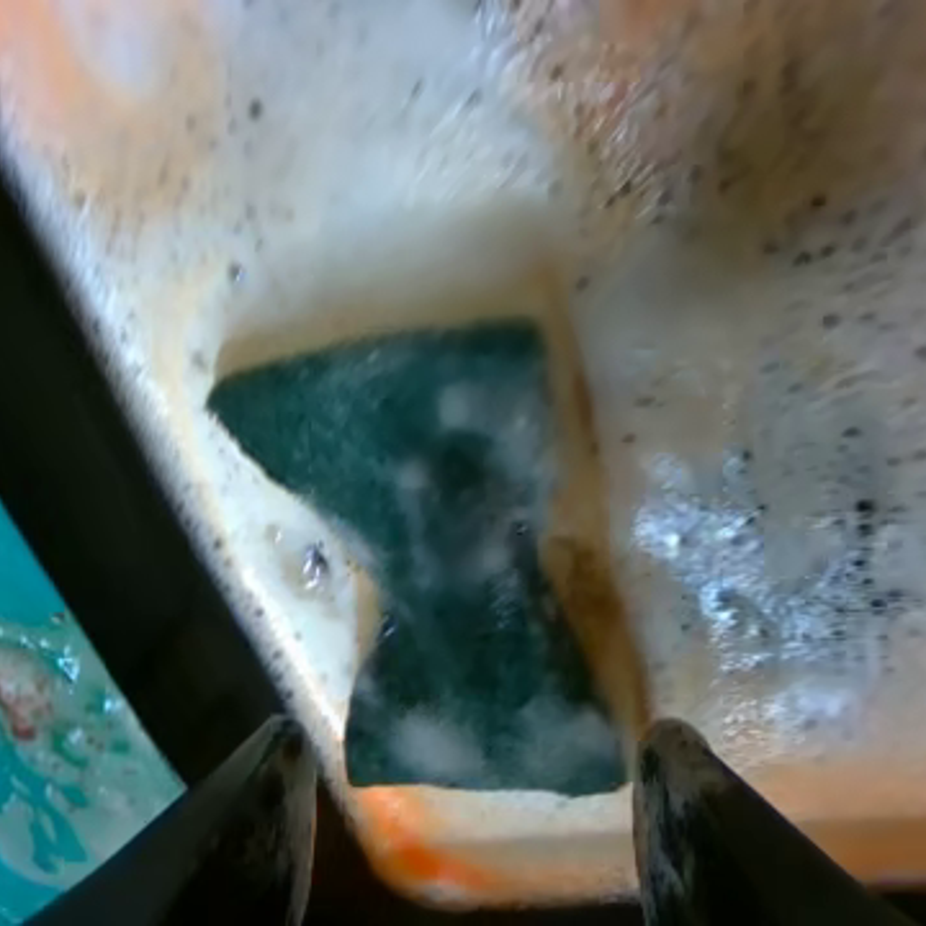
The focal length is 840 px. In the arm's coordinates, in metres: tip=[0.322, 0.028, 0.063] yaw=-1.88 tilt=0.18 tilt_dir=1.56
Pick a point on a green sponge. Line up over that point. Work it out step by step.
Green sponge: pixel (433, 387)
Spot straight below the gripper: (510, 579)
Gap right in the image ≈ -0.012 m
Gap up in the image ≈ 0.029 m
Image right, in the arm's axes = (cos(yaw), sin(yaw)) = (cos(-1.88), sin(-1.88)) = (-0.304, -0.953)
Image up, in the arm's axes = (-sin(yaw), cos(yaw)) = (0.953, -0.304)
Move = gap right · image right + gap up · image up = -0.012 · (-0.304, -0.953) + 0.029 · (0.953, -0.304) = (0.031, 0.003) m
New position = tip + move = (0.322, 0.028) + (0.031, 0.003) = (0.353, 0.031) m
Distance to move = √(0.031² + 0.003²) = 0.031 m
Lined up before moving (within 0.02 m)? 0.031 ≥ 0.02, so no
